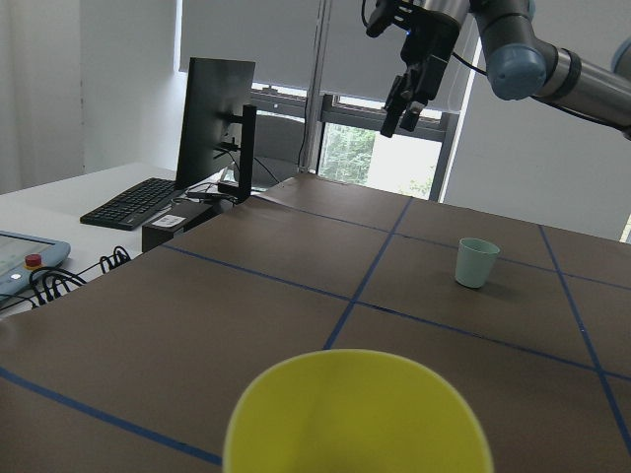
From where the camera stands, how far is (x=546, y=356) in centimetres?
72.0

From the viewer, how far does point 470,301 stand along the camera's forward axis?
85.8 cm

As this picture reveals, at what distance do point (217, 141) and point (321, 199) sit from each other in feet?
1.08

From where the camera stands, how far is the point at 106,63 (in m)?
2.19

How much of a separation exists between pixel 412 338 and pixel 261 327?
234mm

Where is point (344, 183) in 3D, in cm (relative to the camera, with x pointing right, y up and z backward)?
(9.5, 17.9, -150.2)

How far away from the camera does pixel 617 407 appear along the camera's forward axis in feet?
2.05

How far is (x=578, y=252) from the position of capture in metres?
1.20

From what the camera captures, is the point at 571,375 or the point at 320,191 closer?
the point at 571,375

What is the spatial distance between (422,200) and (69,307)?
42.38 inches

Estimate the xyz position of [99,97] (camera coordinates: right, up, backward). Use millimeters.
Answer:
(-1037, 678, -2190)

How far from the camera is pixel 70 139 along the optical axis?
2.16 m

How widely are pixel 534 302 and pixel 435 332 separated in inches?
11.15

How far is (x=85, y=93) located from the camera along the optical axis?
210.0 centimetres

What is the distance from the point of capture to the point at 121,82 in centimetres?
231.1

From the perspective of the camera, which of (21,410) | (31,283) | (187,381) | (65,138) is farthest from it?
(65,138)

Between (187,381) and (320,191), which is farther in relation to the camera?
(320,191)

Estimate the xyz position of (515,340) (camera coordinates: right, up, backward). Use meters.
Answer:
(0.327, -0.168, -0.751)

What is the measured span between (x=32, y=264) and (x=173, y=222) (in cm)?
30.7

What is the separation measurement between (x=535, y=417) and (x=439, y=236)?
24.62 inches

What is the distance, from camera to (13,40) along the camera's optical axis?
2.06 meters

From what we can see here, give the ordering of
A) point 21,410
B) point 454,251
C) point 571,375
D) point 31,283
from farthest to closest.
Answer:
point 454,251 > point 31,283 > point 571,375 > point 21,410

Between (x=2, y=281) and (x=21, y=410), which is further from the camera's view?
(x=2, y=281)
